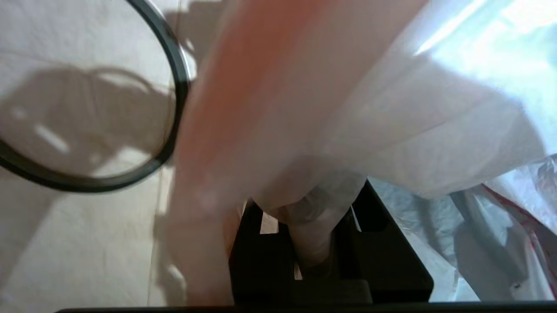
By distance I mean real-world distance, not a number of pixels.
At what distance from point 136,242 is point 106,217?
54 mm

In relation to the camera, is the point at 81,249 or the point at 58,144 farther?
the point at 81,249

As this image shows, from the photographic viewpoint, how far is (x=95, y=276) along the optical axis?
425 millimetres

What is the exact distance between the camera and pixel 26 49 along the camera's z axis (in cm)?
30.2

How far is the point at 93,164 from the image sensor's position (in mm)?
356

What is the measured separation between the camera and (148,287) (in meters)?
0.441

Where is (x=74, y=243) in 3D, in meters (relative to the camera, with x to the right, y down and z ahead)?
(-0.292, 0.120, 0.402)

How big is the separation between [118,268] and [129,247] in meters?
0.045

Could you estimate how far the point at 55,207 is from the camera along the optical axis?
1.240ft

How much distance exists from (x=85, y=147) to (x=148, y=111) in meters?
0.093

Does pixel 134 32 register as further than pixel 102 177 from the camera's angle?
No

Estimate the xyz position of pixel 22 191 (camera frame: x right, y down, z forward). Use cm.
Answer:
(-33.3, 4.2, 36.7)

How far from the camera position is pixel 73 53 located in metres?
0.306

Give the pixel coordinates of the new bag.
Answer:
[391,130]

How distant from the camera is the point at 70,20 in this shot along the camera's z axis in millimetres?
293

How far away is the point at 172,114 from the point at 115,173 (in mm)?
111

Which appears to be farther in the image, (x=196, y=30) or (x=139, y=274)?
(x=139, y=274)

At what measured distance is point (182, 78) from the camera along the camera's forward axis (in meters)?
0.316
